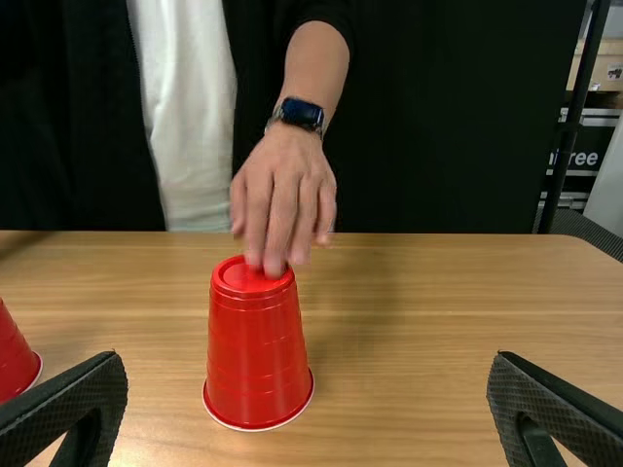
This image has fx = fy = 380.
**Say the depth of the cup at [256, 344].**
It's roughly 27.0 centimeters from the lens.

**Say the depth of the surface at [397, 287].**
It's roughly 48.6 centimeters from the lens.

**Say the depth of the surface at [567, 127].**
It's roughly 82.8 centimeters from the lens.

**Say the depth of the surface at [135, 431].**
It's roughly 28.8 centimeters from the lens.

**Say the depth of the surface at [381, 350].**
It's roughly 37.4 centimeters from the lens.

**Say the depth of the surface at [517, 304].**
It's roughly 45.1 centimeters from the lens.

